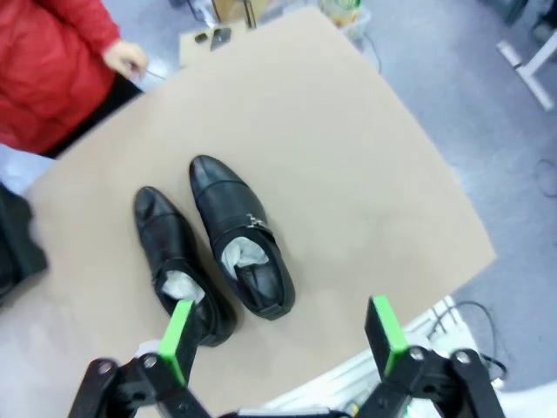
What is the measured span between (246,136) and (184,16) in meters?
1.653

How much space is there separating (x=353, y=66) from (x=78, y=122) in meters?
0.663

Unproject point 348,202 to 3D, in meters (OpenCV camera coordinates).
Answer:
(0.107, -0.019, 0.483)

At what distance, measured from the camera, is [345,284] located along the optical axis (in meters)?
0.464

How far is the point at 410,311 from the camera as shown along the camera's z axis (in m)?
0.448

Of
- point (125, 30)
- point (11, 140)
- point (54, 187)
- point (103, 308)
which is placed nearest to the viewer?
point (103, 308)

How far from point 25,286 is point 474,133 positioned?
185.9cm

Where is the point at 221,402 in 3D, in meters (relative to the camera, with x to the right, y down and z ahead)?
(-0.094, 0.306, 0.449)

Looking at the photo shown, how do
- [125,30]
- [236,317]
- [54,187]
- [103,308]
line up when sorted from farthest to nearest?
1. [125,30]
2. [54,187]
3. [103,308]
4. [236,317]

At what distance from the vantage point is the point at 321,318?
18.09 inches

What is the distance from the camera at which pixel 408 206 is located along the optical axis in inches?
18.63

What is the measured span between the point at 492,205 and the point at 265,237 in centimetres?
138.6

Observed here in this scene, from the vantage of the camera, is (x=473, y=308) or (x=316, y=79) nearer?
(x=316, y=79)

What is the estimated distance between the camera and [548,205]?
1262mm

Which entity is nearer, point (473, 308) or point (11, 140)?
point (11, 140)

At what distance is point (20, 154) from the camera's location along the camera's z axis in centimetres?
163.4

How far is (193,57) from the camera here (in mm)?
1330

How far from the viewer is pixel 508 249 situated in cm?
126.0

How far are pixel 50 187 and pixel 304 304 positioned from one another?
55.7 centimetres

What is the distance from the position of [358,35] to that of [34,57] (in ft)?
5.030

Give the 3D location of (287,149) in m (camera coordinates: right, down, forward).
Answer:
(0.014, -0.106, 0.505)

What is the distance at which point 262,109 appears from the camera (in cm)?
52.1

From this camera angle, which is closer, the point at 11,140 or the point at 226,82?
the point at 226,82
